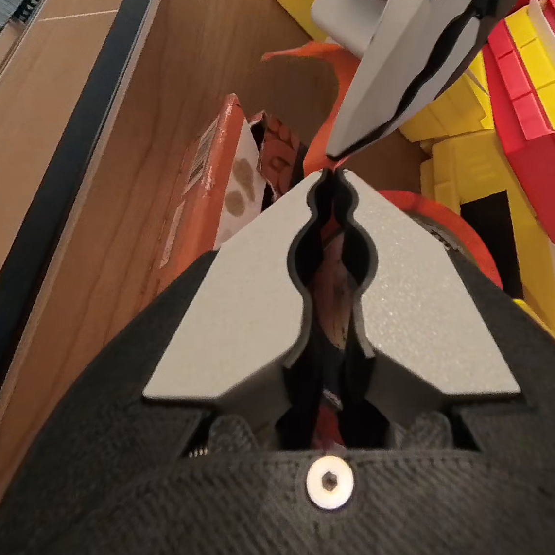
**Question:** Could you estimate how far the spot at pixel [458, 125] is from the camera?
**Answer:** 40.1 centimeters or so.

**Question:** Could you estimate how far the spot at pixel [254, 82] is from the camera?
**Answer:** 25.8 centimeters or so.

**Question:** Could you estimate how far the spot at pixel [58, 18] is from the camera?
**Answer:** 68.3 centimeters or so.

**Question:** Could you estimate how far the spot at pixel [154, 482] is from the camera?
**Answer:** 5.9 centimeters or so.

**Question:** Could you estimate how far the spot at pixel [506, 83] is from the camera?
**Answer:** 38.5 centimeters or so.

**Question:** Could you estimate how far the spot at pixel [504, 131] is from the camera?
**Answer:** 38.8 centimeters or so.

